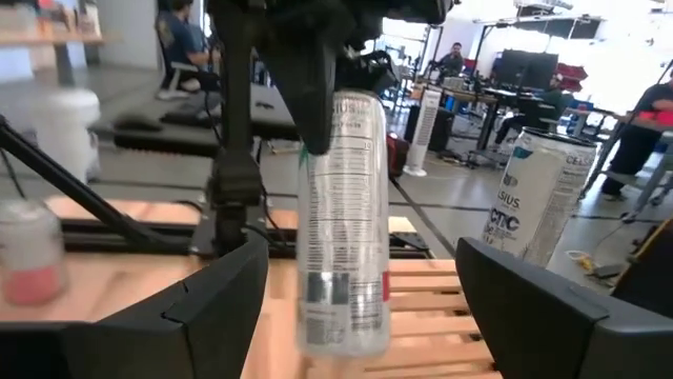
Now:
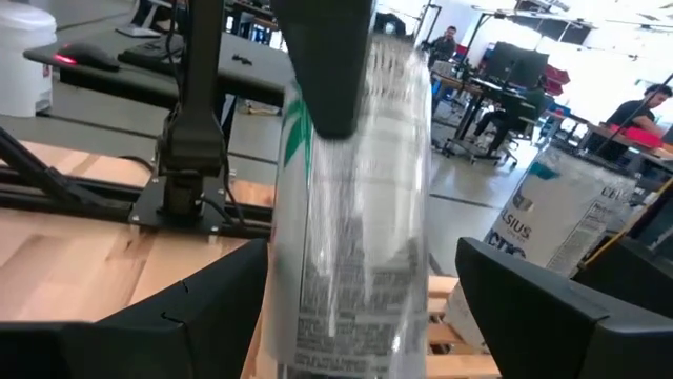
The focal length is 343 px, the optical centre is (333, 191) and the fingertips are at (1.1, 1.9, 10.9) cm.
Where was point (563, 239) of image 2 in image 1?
[545, 204]
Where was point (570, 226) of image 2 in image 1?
[548, 193]
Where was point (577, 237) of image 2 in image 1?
[556, 200]
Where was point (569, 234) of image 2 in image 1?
[549, 199]
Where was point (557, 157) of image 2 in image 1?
[529, 139]
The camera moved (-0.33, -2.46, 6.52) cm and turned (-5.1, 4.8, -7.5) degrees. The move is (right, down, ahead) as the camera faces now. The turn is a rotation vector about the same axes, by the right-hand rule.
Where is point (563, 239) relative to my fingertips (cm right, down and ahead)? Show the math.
In image 1: (545, 204)
Lens distortion: small
Corrected for the turn = (545, 204) rotated by (5.1, -4.8, 7.5) degrees = (505, 198)
Parallax in x = 505 - 563 = -58 px
Pixels from centre = 505 - 333 = 172 px
Depth = (focal length * move right - pixels from centre * move ahead) / parallax = (343 * (-0.33) - 172 * 6.52) / (-58) = (-113.19 - 1121.44) / (-58) = -1234.63 / (-58) = 21.3 cm
Right of the camera ~ 14.5 cm
Down from the camera ~ 3.0 cm
Offset = (right, down, depth) - fingertips = (14.5, 3.0, 21.3) - (1.1, 1.9, 10.9) = (13.4, 1.1, 10.4) cm
Between the fingers? no
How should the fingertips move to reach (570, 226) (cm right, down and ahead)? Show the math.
In image 1: (548, 193)
Lens distortion: small
Corrected for the turn = (548, 193) rotated by (5.1, -4.8, 7.5) degrees = (510, 188)
Parallax in x = 510 - 570 = -60 px
Pixels from centre = 510 - 333 = 177 px
Depth = (focal length * move right - pixels from centre * move ahead) / parallax = (343 * (-0.33) - 177 * 6.52) / (-60) = (-113.19 - 1154.04) / (-60) = -1267.23 / (-60) = 21.1 cm
Right of the camera ~ 14.8 cm
Down from the camera ~ 2.2 cm
Offset = (right, down, depth) - fingertips = (14.8, 2.2, 21.1) - (1.1, 1.9, 10.9) = (13.7, 0.3, 10.2) cm
Between the fingers? no
